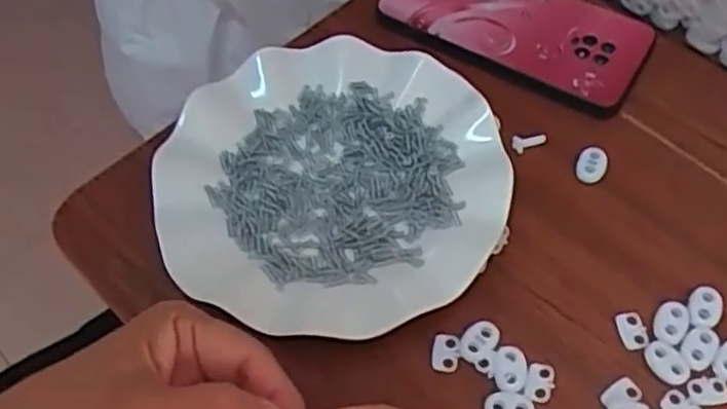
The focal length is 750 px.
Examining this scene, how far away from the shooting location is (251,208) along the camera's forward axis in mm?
408

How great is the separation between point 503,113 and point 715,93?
135 mm

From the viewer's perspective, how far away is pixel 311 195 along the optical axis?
0.41m

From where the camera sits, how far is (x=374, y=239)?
0.40 metres

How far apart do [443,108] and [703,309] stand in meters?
0.17

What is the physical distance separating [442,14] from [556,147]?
0.12 meters

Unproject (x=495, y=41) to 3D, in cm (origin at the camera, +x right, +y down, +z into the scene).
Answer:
(8.1, -10.0, 46.2)

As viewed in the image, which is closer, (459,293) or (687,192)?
(459,293)

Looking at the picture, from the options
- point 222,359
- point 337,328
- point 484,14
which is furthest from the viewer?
point 484,14

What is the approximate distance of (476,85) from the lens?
1.447ft

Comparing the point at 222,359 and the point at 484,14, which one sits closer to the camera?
the point at 222,359

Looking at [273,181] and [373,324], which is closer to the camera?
[373,324]

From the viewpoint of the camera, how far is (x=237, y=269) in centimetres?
38.1

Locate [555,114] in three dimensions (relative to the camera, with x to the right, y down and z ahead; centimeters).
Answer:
(11.2, -5.3, 43.9)

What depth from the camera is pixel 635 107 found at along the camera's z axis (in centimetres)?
44.6

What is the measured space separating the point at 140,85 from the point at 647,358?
2.196 ft

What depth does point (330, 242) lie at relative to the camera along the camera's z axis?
39.6cm

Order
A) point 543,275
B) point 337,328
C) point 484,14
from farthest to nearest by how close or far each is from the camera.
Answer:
1. point 484,14
2. point 543,275
3. point 337,328

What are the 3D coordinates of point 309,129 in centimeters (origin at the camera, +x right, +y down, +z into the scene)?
(-3.1, -4.3, 43.6)

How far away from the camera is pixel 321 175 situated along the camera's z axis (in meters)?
0.42

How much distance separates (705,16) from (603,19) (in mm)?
60

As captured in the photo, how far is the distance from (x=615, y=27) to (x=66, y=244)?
1.144ft

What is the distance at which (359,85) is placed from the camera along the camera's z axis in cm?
44.3
